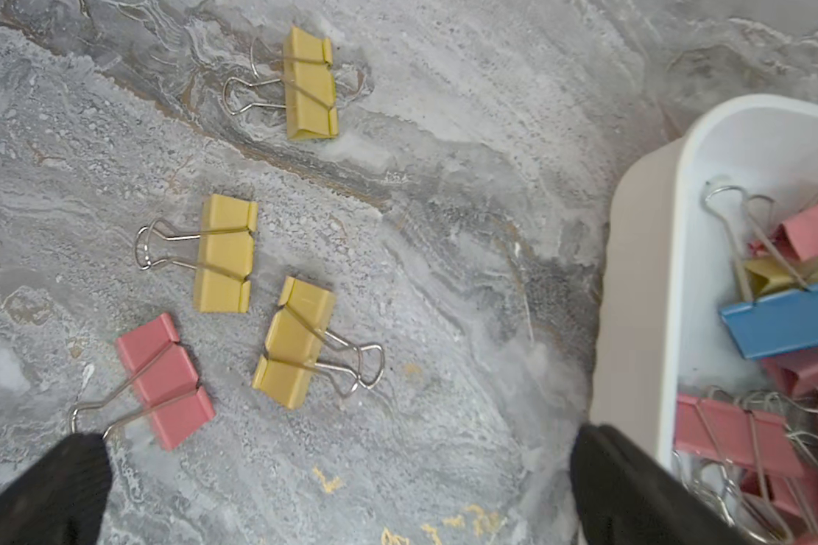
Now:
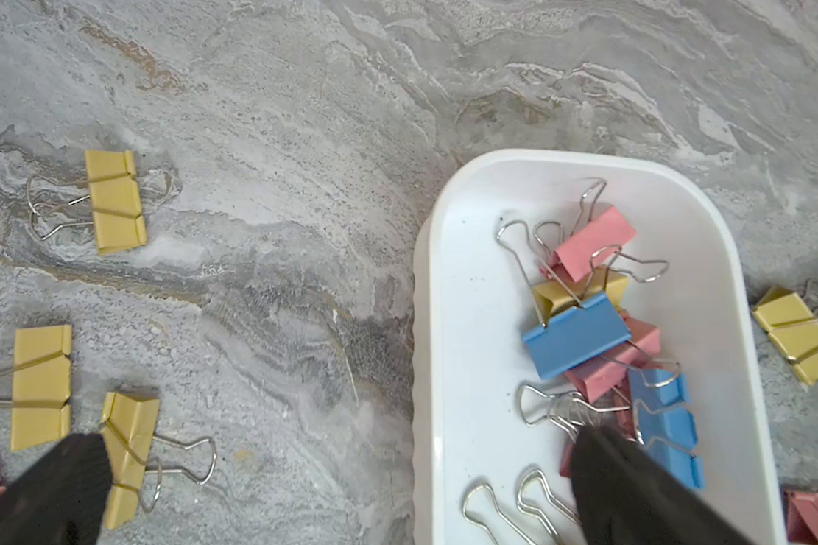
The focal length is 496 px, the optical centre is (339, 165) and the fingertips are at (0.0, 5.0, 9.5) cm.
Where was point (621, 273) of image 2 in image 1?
out of view
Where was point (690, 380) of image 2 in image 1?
out of view
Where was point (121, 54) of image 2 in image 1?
out of view
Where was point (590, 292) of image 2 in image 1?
[817, 276]
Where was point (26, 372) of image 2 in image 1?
[218, 238]
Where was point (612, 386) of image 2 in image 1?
[817, 385]
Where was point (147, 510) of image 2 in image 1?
[312, 402]
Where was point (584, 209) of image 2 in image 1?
out of view
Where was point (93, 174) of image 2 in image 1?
[299, 55]
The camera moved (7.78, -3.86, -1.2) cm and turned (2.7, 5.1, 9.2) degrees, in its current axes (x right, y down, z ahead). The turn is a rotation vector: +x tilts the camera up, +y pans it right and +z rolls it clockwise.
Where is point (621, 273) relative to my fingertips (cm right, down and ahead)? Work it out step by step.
Same point in image 1: out of view, so can't triangulate
Estimated depth ≈ 29.6 cm
Right of the camera ≈ 16.9 cm
Down from the camera ≈ 6.0 cm
From the fingertips = (right, down, depth) - fingertips = (16.9, 6.0, 29.6) - (0.0, 5.0, 9.5) = (16.9, 1.0, 20.1) cm
Between the fingers? no
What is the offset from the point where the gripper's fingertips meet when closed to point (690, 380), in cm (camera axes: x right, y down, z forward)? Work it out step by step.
Same point in image 1: out of view, so can't triangulate
Estimated depth ≈ 25.7 cm
Right of the camera ≈ 18.3 cm
Down from the camera ≈ 10.4 cm
From the fingertips = (right, down, depth) - fingertips = (18.3, 10.4, 25.7) - (0.0, 5.0, 9.5) = (18.3, 5.4, 16.2) cm
Between the fingers? no
